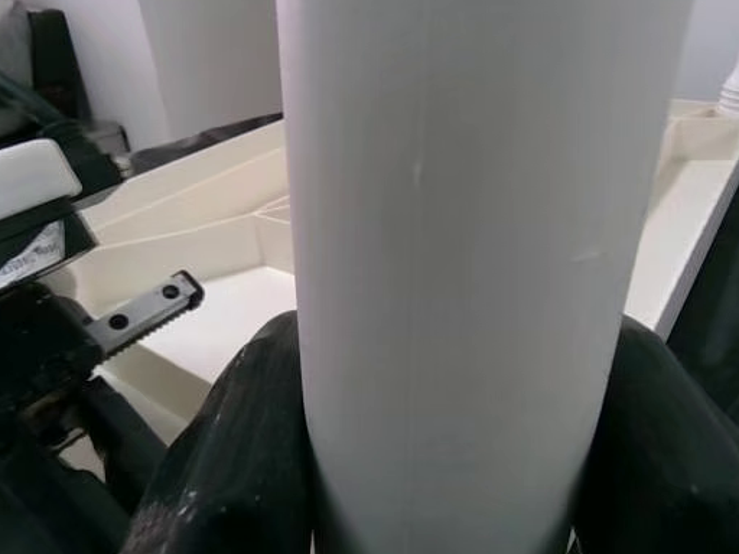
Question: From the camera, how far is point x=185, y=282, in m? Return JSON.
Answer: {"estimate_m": 0.17}

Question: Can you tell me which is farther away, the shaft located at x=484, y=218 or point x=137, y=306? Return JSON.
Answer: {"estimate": "point x=137, y=306"}

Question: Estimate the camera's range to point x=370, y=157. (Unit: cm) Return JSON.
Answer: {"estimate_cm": 5}

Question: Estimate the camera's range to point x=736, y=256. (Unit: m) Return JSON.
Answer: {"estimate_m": 0.32}

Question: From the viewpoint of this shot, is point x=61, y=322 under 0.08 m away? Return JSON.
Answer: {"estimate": false}

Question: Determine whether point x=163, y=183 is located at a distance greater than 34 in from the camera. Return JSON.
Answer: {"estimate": false}

